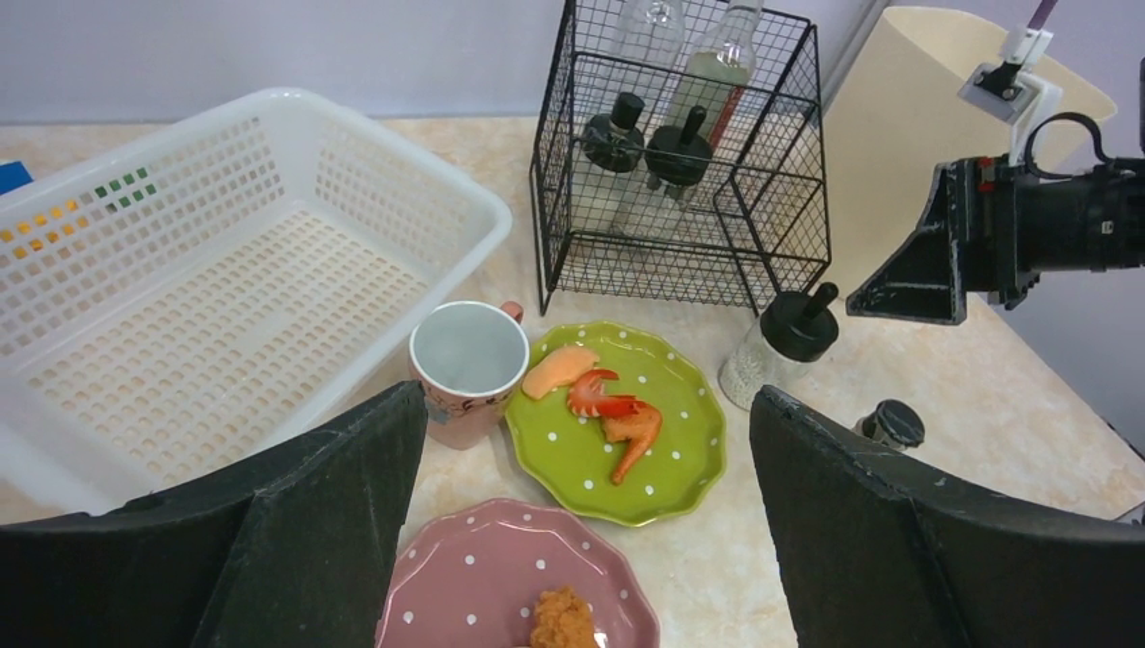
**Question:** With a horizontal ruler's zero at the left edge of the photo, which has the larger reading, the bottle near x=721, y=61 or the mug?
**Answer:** The bottle

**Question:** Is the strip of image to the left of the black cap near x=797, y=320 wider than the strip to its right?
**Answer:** Yes

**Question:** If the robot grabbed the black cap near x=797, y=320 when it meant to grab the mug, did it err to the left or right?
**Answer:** Right

